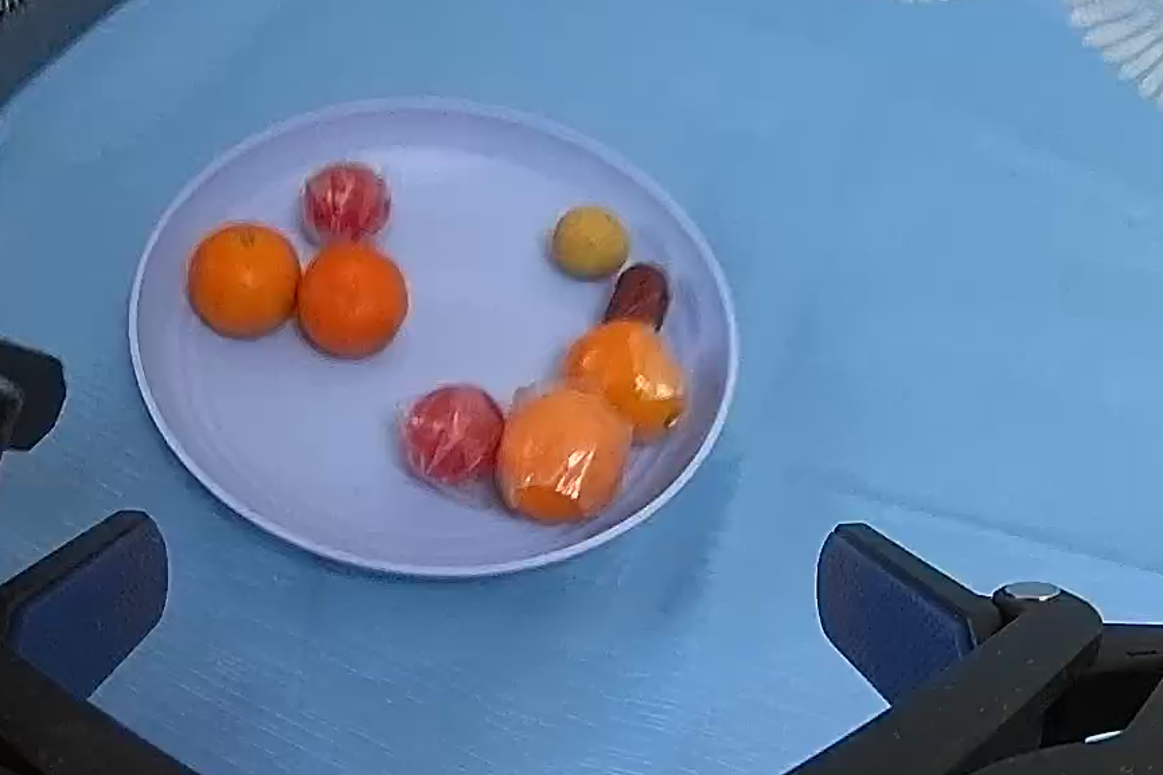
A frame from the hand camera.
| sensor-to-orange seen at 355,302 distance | 32 cm |
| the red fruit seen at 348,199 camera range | 35 cm |
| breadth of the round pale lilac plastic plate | 20 cm |
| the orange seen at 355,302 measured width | 4 cm |
